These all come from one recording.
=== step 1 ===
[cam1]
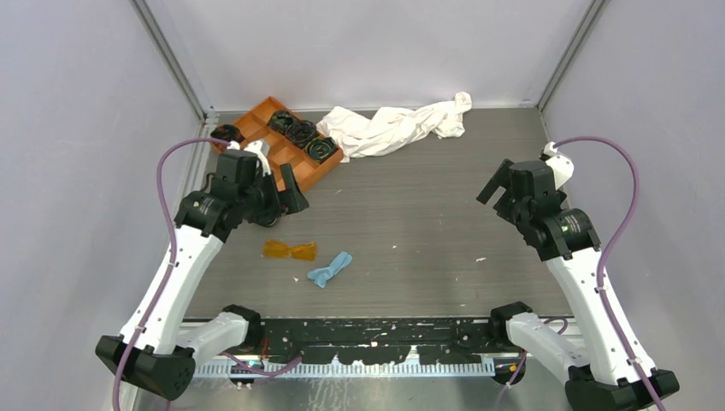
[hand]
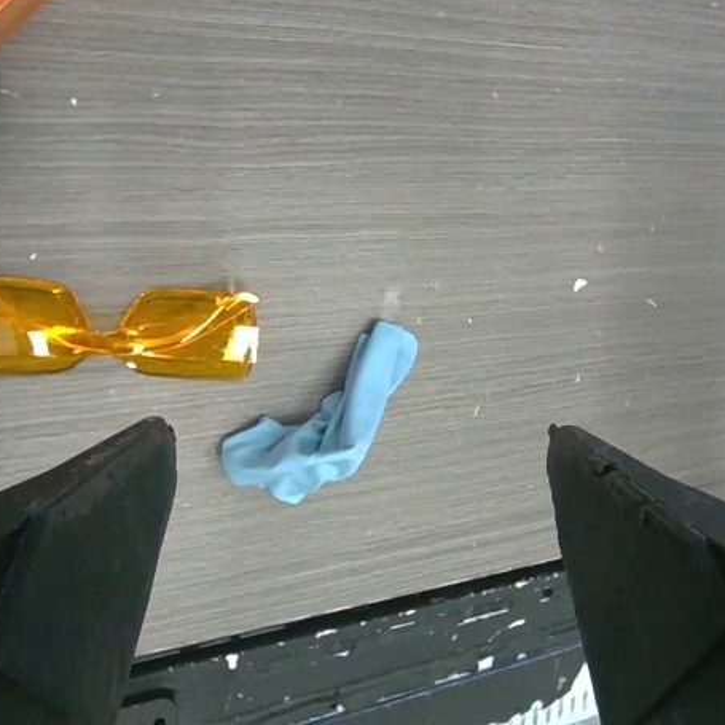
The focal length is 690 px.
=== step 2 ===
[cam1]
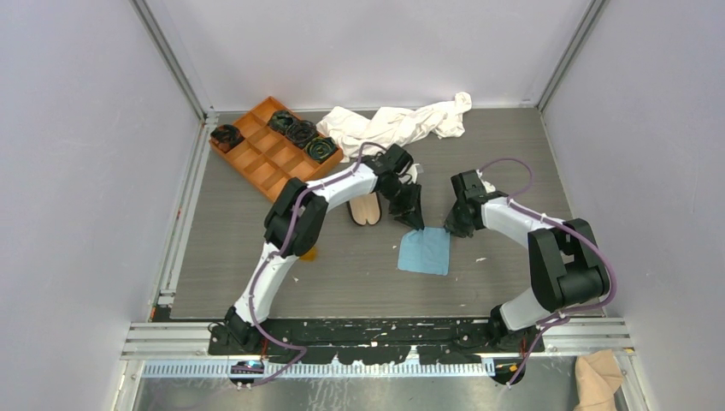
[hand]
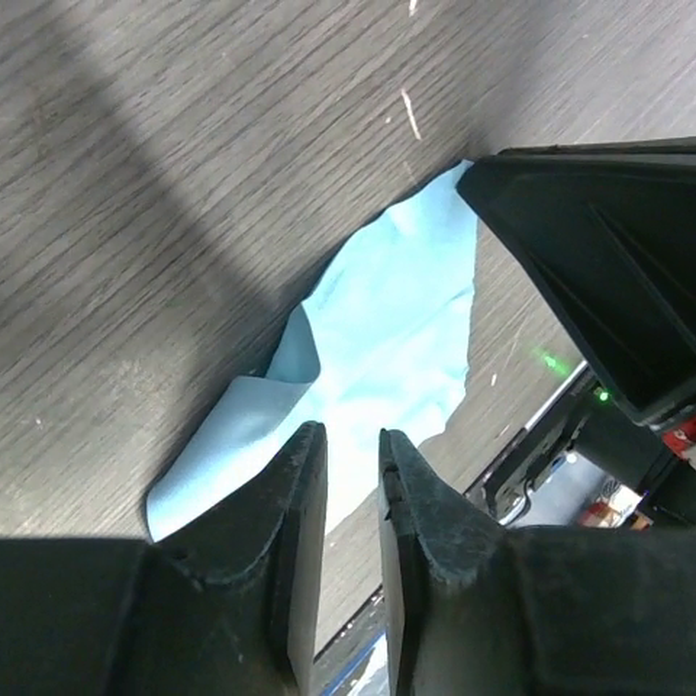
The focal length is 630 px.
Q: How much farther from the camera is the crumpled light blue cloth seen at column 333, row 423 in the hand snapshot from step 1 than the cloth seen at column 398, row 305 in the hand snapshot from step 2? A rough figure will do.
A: 0.18 m
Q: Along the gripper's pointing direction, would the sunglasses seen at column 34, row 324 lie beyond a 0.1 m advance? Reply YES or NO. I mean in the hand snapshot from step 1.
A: YES
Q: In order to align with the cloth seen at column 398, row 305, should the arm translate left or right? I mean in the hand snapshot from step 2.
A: Right
